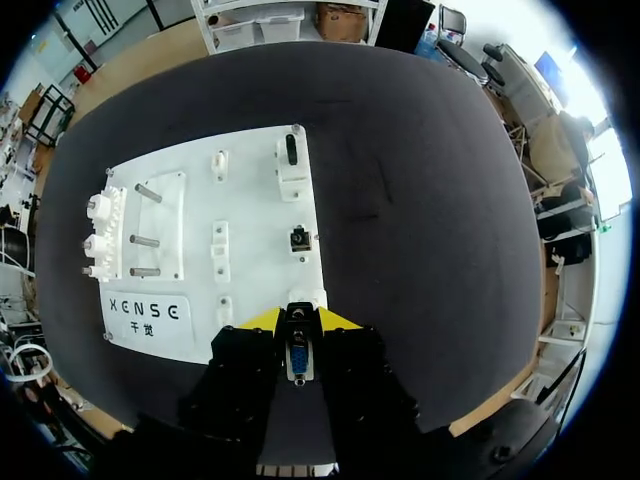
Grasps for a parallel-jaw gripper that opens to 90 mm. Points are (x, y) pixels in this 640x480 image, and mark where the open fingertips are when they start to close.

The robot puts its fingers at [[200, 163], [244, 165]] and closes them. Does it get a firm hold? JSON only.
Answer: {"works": true}

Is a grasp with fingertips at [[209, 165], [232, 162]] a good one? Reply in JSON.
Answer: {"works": true}

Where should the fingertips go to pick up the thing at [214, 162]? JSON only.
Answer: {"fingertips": [[206, 164], [236, 164]]}

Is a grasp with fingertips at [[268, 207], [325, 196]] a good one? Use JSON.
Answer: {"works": false, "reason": "slips"}

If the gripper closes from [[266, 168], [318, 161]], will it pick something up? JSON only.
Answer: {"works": true}

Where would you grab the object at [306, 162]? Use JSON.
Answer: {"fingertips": [[264, 161], [319, 158]]}

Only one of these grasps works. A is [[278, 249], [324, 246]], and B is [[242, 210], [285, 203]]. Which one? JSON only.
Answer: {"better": "A", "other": "misses"}

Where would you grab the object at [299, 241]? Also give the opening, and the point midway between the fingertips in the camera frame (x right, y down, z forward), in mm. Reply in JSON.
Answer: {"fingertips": [[279, 242], [322, 240]], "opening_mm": 40, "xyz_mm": [-7, 7, 193]}

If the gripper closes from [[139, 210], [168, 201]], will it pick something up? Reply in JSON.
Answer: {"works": true}

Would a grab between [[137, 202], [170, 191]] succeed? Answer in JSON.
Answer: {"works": true}

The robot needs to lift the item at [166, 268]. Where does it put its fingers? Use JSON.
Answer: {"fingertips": [[140, 230], [152, 293]]}

